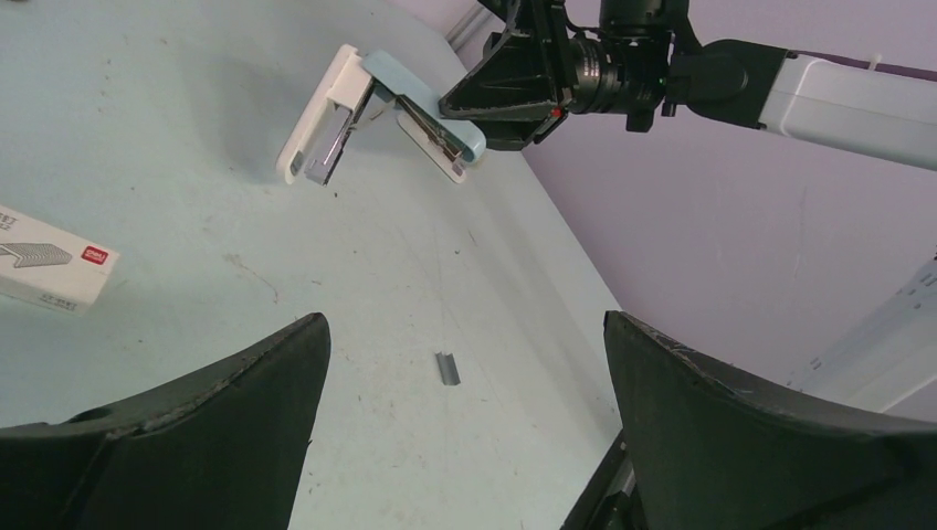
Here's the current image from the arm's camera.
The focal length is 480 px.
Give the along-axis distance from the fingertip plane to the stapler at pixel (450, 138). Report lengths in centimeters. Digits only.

19.7

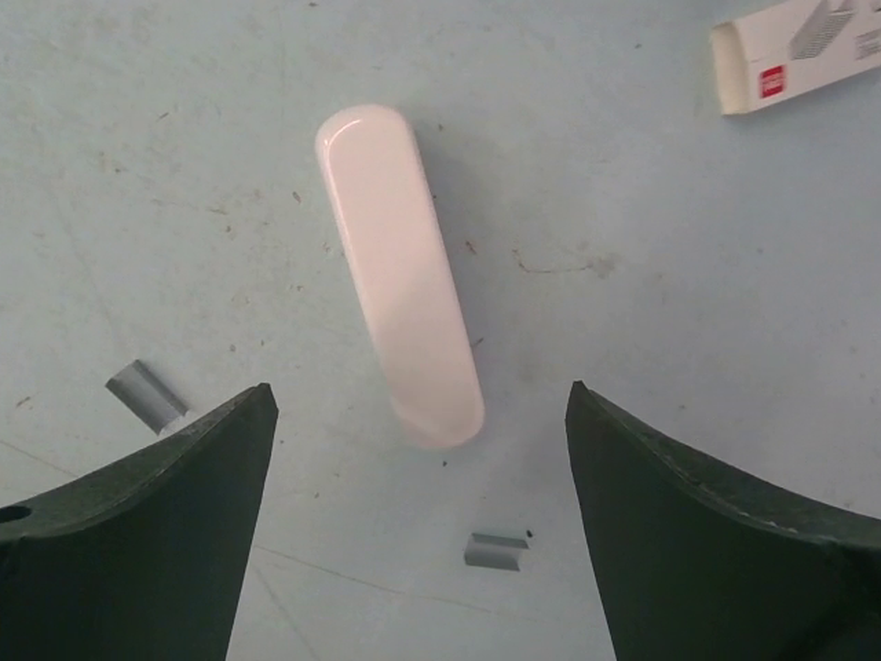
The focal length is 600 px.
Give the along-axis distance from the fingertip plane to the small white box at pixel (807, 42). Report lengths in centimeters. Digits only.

10.7

